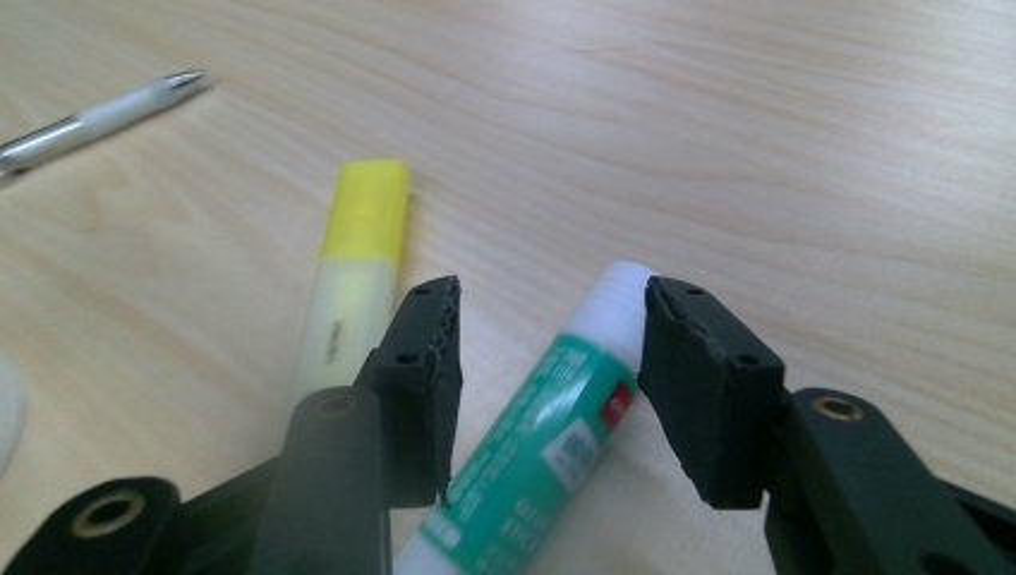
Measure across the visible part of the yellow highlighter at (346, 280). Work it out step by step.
Real size ≈ 2.4 cm
Endpoints: (317, 275), (397, 291)
Size in pixels = √((397 - 317)² + (291 - 275)²) = 82 px
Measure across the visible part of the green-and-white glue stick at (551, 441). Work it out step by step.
Real size ≈ 2.4 cm
Endpoints: (506, 410), (592, 471)
Size in pixels = √((592 - 506)² + (471 - 410)²) = 105 px
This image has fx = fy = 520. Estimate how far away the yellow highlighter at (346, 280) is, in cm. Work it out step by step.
Distance = focal length × real size / size in pixels = 520 × 2.4 / 82 = 15.2 cm
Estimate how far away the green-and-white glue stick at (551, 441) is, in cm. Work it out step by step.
Distance = focal length × real size / size in pixels = 520 × 2.4 / 105 = 11.9 cm
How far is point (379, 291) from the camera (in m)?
0.15
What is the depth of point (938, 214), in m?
0.16
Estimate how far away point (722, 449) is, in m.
0.07
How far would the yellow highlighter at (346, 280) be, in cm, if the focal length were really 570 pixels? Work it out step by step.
Distance = focal length × real size / size in pixels = 570 × 2.4 / 82 = 16.7 cm
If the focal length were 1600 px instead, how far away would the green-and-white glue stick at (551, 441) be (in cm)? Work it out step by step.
Distance = focal length × real size / size in pixels = 1600 × 2.4 / 105 = 36.6 cm
